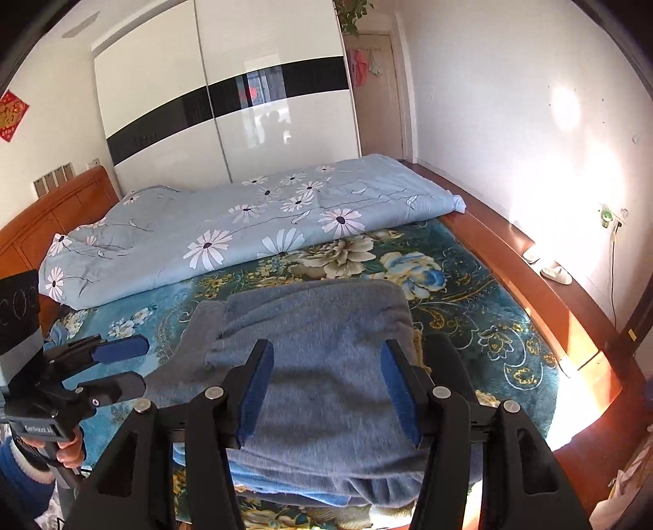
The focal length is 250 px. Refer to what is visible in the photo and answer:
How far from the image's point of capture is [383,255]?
676mm

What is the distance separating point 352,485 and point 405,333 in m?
0.130

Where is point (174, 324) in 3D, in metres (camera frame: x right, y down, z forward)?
(-0.416, 0.123, 0.597)

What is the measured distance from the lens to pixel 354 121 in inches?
64.72

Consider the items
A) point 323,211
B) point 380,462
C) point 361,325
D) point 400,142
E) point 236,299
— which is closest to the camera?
point 380,462

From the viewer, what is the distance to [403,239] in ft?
2.369

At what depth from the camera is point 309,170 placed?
4.850 feet

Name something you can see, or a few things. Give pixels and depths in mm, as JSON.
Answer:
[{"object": "rolled light-blue daisy quilt", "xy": [245, 228], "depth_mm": 851}, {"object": "blue garment", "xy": [278, 485], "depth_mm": 157}, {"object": "teal floral blanket", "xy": [469, 309], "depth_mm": 468}, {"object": "wardrobe", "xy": [228, 106], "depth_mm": 1445}]

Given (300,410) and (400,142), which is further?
(400,142)

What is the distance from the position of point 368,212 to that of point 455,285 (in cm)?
35.8

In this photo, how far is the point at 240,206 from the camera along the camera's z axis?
44.85 inches

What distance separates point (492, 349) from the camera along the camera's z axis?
38.2cm

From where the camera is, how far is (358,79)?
2.513 m

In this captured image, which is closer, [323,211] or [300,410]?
[300,410]

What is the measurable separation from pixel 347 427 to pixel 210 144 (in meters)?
2.066

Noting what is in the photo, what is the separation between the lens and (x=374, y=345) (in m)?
0.183

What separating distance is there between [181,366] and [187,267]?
2.169 ft

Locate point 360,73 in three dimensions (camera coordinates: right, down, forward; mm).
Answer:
(466, -2755, 2452)
